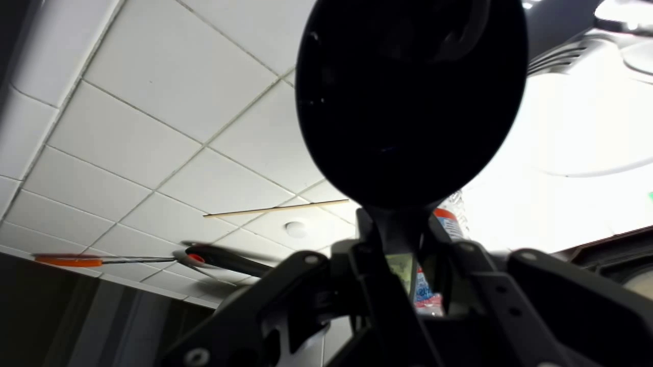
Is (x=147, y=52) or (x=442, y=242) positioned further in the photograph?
(x=147, y=52)

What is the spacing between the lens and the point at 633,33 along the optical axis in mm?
216

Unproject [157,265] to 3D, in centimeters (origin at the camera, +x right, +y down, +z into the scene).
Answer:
(-28.1, 13.0, 61.1)

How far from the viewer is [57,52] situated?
0.264 m

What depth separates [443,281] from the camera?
13.4 centimetres

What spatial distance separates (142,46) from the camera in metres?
0.258

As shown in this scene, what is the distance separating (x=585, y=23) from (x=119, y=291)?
78.67 inches

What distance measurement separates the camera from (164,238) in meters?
0.521

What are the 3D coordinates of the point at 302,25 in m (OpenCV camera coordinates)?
(-0.017, -0.104, 0.242)

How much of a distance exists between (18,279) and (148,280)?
2.133 meters

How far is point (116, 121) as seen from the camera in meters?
0.324

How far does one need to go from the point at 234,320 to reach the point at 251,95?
0.229 metres

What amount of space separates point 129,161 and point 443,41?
0.336 metres

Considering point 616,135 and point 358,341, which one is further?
point 616,135

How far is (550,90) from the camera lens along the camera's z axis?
260 millimetres

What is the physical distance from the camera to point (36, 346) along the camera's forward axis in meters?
2.162

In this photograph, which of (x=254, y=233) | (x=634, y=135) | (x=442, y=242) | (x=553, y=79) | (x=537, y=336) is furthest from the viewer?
(x=254, y=233)

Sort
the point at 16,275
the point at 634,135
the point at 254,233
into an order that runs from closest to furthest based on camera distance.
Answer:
the point at 634,135
the point at 254,233
the point at 16,275

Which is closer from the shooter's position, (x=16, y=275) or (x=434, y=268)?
(x=434, y=268)

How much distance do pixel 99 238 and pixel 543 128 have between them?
0.561 meters

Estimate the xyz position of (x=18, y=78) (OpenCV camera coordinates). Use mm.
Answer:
(-237, -83, 286)

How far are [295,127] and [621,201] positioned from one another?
352mm

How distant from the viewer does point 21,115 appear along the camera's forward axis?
0.321 m
